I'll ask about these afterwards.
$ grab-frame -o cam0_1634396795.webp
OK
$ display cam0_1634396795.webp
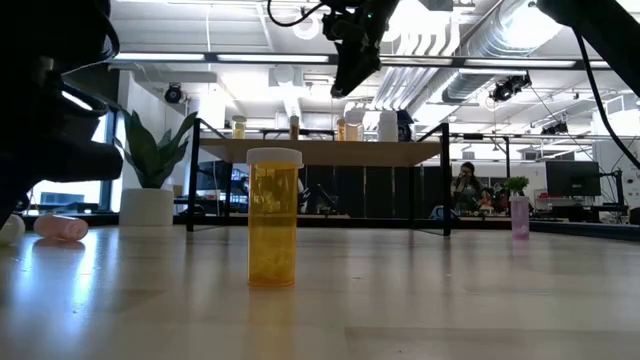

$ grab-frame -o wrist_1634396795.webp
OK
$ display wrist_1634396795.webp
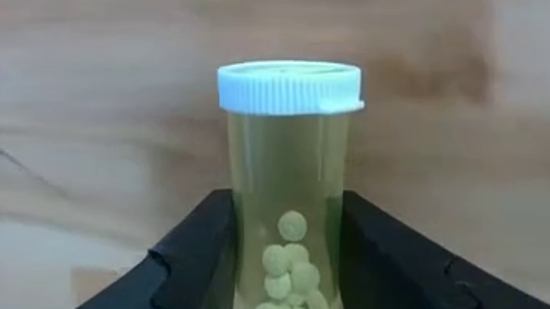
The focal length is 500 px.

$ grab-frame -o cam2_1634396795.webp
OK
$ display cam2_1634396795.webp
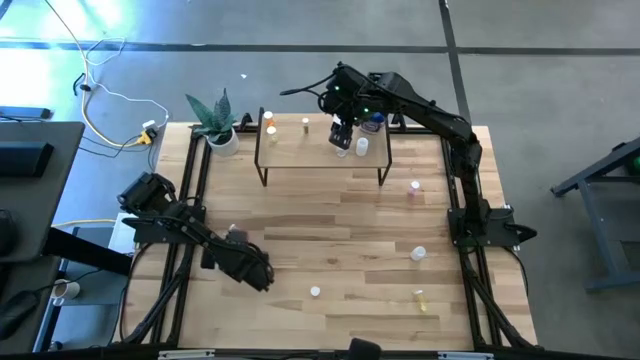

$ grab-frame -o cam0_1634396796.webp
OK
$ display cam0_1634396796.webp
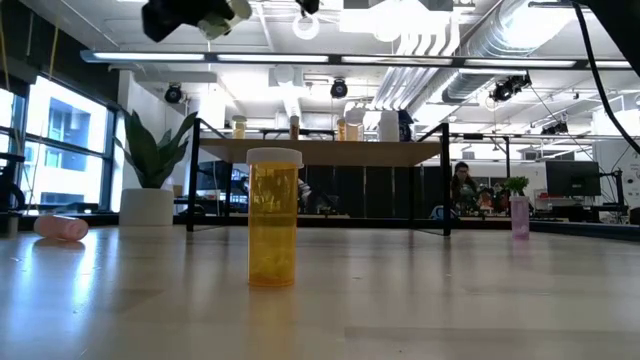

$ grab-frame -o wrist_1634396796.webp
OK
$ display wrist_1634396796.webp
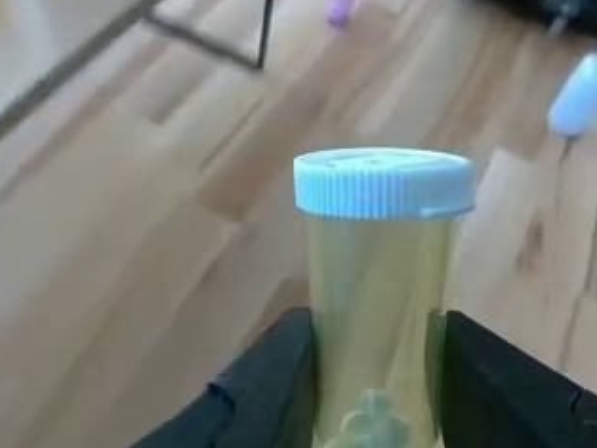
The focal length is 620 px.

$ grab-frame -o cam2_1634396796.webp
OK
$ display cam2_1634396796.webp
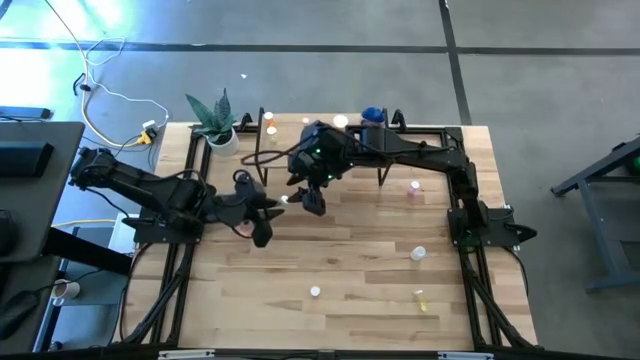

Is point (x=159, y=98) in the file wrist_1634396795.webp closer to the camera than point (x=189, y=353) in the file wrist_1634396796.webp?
yes
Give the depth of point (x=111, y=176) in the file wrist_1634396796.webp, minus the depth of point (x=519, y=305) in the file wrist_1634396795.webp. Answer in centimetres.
35.7
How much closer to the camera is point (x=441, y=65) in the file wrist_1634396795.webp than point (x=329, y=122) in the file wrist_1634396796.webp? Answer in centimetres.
37.5
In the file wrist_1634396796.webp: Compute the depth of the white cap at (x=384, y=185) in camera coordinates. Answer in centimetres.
8.7
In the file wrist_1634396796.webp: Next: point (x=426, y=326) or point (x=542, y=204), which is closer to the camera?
point (x=426, y=326)
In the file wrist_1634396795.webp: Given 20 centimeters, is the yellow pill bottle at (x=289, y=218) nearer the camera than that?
yes
